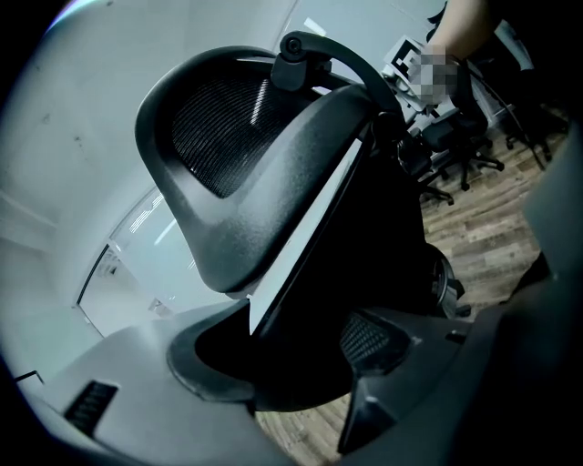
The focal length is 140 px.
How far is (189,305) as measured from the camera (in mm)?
1023

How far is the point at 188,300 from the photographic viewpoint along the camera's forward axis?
1.043m
